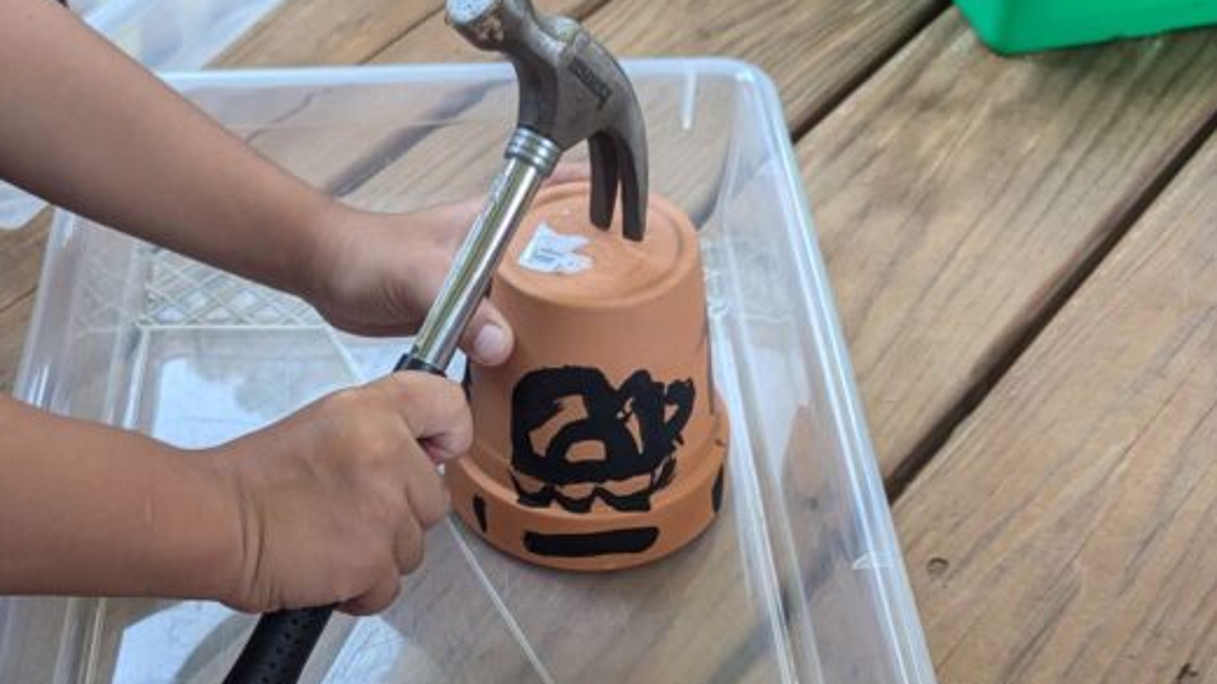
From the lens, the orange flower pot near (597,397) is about 30.2 in away.
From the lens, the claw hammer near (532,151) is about 28.0 in away.
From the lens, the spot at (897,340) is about 34.8 in away.
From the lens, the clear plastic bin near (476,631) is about 31.4 in away.
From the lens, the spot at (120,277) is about 35.4 in away.
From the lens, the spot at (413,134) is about 37.4 in away.
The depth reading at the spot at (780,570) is 31.8 in.
